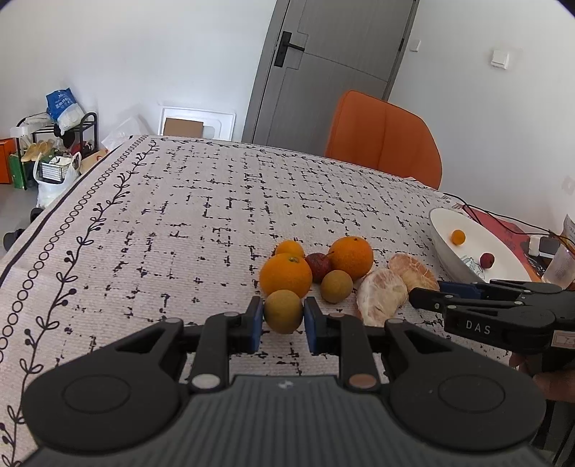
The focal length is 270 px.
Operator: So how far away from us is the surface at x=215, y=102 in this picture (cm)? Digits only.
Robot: 144.2
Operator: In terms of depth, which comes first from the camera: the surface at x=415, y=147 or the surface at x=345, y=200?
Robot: surface at x=345, y=200
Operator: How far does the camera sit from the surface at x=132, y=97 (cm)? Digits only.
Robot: 129.5
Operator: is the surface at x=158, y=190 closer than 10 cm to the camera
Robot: No
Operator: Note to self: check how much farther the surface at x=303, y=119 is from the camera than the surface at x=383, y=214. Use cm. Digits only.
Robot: 123.3
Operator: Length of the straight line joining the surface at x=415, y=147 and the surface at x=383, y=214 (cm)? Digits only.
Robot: 62.2
